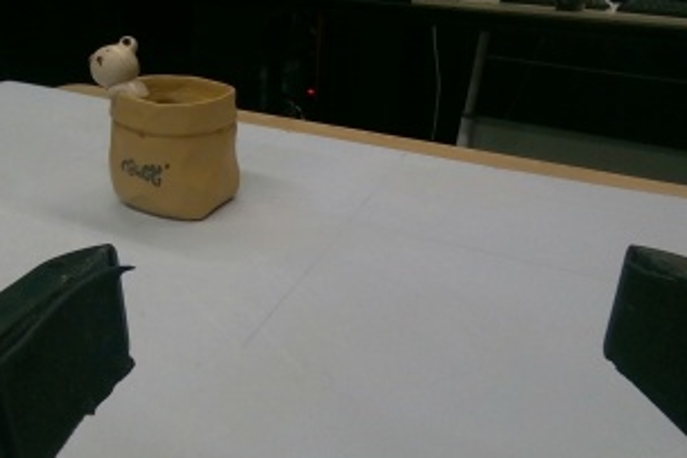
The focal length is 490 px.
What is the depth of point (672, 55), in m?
1.377
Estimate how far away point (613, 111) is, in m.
1.500
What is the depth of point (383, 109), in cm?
171.2
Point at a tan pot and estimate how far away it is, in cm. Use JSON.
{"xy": [175, 147], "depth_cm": 29.3}
